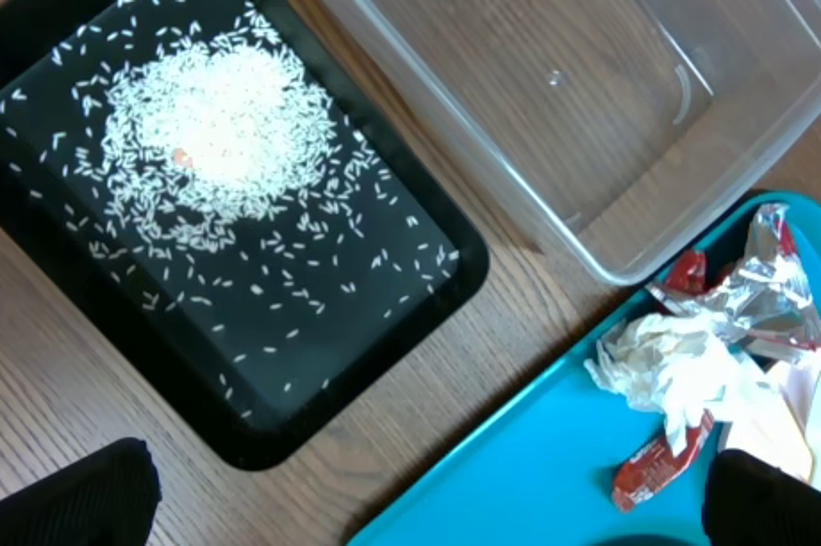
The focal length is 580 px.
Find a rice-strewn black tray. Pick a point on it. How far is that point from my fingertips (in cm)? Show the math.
Where the fingertips would meet: pixel (426, 470), depth: about 9.5 cm
Rice-strewn black tray: pixel (261, 320), depth: about 34.7 cm
Forward = object depth - fingertip depth = 34.7 - 9.5 = 25.2 cm
Right of the fingertips: about -10.1 cm
Down from the fingertips: about -0.1 cm
Straight-line distance = sqrt(forward^2 + right^2 + down^2) = sqrt(25.2^2 + (-10.1)^2 + (-0.1)^2) = 27.1 cm
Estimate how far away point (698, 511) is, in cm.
39.1
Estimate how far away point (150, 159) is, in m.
0.335
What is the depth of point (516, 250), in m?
0.372
